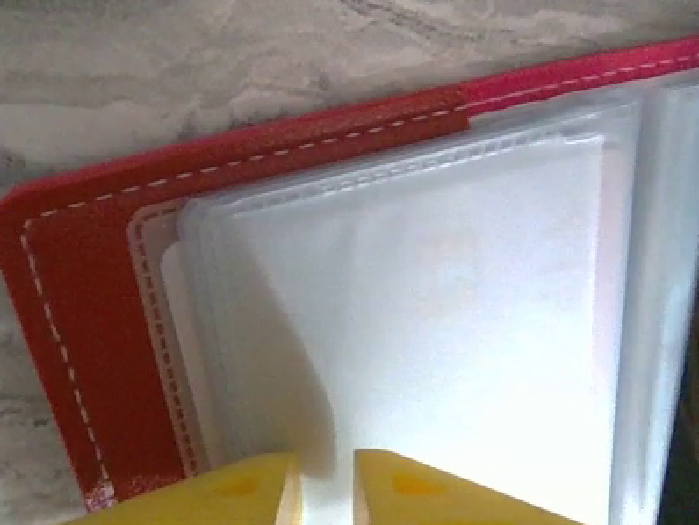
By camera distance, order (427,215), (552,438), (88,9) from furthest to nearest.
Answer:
(552,438), (427,215), (88,9)

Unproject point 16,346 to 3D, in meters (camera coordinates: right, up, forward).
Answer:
(-0.040, -0.010, 0.082)

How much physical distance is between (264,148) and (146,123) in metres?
0.014

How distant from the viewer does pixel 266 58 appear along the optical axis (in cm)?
7.9

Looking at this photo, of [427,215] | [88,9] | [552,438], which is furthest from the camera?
[552,438]

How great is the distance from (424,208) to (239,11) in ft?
0.111

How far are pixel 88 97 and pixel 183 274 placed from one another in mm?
24

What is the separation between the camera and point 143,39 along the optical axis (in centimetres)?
7.3

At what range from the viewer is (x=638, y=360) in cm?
11.5

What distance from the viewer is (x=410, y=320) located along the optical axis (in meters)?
0.096

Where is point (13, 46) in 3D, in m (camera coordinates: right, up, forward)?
(-0.035, 0.022, 0.069)

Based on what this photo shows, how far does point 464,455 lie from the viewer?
10.9cm

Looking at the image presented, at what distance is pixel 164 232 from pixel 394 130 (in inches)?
1.23

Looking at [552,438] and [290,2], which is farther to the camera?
[552,438]

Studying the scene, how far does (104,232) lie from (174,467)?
0.035 meters

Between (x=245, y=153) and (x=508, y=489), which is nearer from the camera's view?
(x=245, y=153)

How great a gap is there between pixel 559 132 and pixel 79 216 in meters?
0.063

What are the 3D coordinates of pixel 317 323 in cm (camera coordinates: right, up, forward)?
(-0.4, -0.8, 9.1)

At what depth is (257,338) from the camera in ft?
0.293

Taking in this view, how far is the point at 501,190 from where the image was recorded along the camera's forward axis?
94mm

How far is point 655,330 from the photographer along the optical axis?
4.41 inches

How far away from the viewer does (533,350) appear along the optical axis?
0.348ft

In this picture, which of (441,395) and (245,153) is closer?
(245,153)
